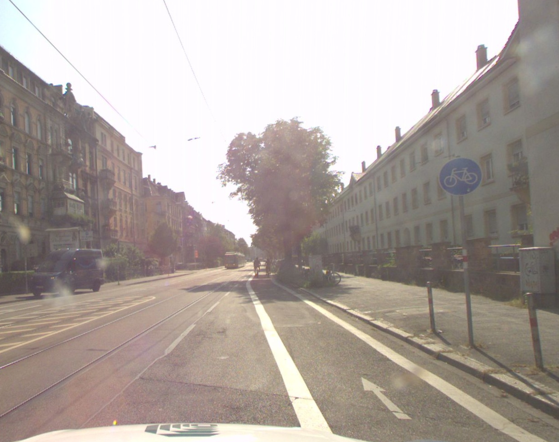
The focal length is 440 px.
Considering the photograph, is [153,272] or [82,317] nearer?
[82,317]

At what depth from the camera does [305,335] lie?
28.6 ft

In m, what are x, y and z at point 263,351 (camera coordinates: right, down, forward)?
(-0.31, 2.04, 7.03)

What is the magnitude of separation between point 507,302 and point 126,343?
919 cm

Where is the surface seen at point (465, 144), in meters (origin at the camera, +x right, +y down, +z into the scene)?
(10.53, -4.40, 30.44)

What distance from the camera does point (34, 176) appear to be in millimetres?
35963

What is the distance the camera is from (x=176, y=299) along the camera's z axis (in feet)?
57.1

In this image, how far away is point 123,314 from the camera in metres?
12.7

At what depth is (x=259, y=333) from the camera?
347 inches

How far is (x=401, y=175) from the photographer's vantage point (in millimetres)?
43123

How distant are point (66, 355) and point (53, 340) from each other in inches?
70.1

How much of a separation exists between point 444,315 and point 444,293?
504 centimetres

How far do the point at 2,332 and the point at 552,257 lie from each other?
12476 millimetres

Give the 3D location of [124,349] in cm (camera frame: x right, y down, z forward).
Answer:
(-270, 221, 719)

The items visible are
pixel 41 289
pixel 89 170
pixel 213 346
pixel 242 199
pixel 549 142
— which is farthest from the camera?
pixel 89 170

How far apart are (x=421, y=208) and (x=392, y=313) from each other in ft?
93.8

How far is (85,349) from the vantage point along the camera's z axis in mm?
7152

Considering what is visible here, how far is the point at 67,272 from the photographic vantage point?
22588mm

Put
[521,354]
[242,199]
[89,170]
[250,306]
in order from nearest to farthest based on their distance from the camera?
[521,354] → [250,306] → [242,199] → [89,170]

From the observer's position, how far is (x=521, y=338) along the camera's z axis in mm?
7967

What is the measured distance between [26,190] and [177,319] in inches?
1210

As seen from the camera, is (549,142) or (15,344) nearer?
(15,344)

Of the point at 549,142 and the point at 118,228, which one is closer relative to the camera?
the point at 549,142
